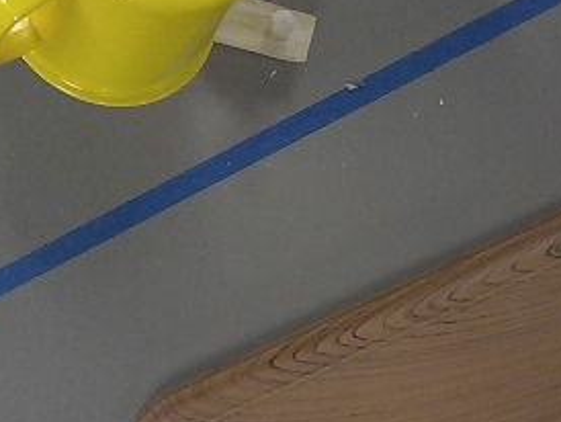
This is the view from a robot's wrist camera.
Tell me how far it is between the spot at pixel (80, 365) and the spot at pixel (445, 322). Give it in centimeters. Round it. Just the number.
14
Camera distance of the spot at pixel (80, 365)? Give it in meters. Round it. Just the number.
0.38
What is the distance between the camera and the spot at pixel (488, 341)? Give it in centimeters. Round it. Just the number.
38
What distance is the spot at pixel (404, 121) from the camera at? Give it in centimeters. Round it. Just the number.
38
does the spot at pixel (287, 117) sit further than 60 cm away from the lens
no
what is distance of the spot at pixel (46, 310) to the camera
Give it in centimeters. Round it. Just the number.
38
